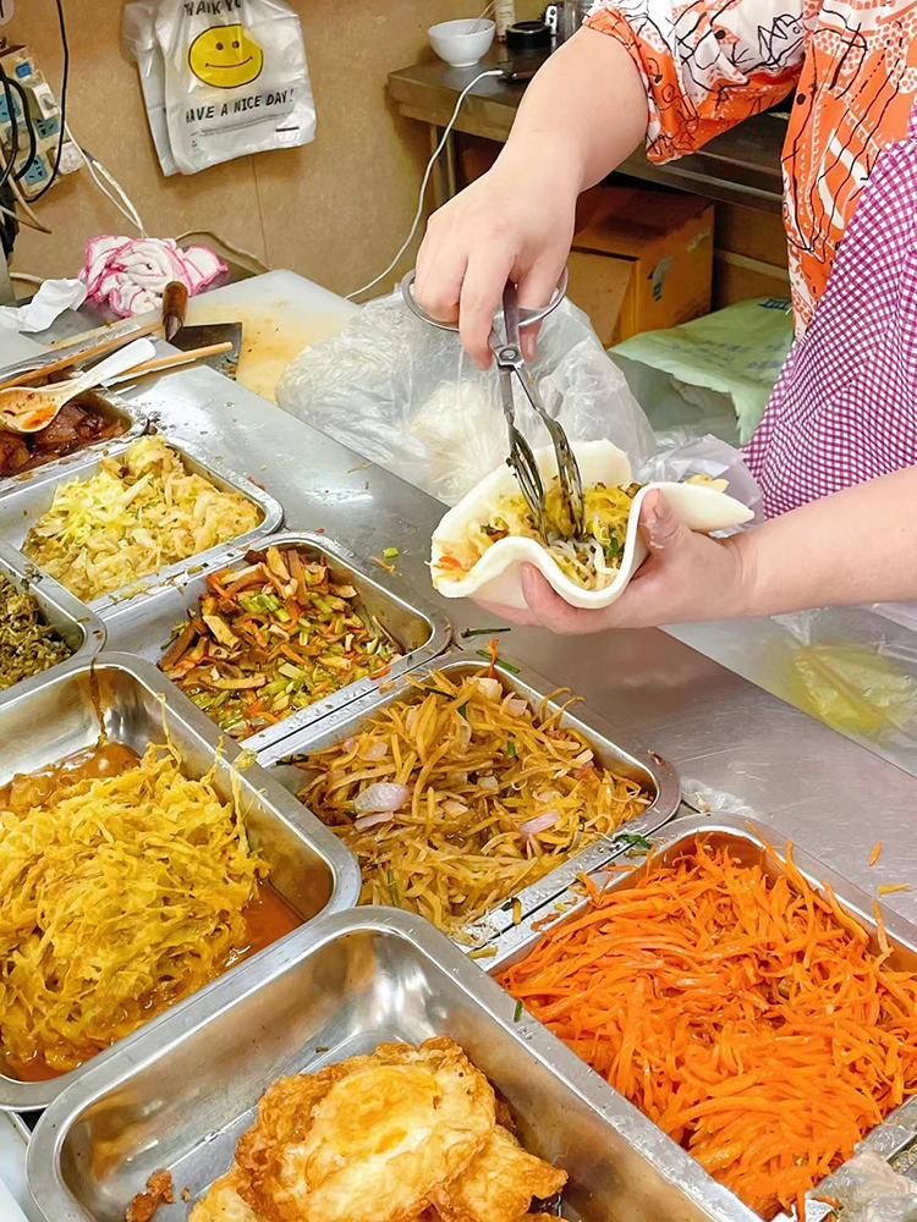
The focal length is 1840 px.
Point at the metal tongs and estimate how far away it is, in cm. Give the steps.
Location: (521, 372)
Opposite edges: (411, 271), (575, 535)
Size in the image = √((575 − 411)² + (535 − 271)²) = 311 px
Physical size ≈ 20.9 cm
Distance = focal length × physical size ÷ size in the image = 1840 × 20.9 ÷ 311 = 123.7 cm
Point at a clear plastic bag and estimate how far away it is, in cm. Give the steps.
Location: (452, 400)
Opposite edges: (276, 389), (640, 407)
Size in the image = √((640 − 276)² + (407 − 389)²) = 364 px
Physical size ≈ 34.9 cm
Distance = focal length × physical size ÷ size in the image = 1840 × 34.9 ÷ 364 = 176.4 cm
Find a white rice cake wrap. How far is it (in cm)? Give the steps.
Location: (530, 551)
Opposite edges: (432, 559), (732, 497)
Size in the image = √((732 − 432)² + (559 − 497)²) = 306 px
Physical size ≈ 20.2 cm
Distance = focal length × physical size ÷ size in the image = 1840 × 20.2 ÷ 306 = 121.5 cm
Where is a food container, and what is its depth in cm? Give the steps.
Location: (533, 697)
Opposite edges: (262, 752), (669, 818)
Size in the image = √((669 − 262)² + (818 − 752)²) = 412 px
Physical size ≈ 29.7 cm
Distance = focal length × physical size ÷ size in the image = 1840 × 29.7 ÷ 412 = 132.6 cm
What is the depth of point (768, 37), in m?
1.472
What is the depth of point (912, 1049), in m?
1.124
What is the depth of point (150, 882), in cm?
124.8
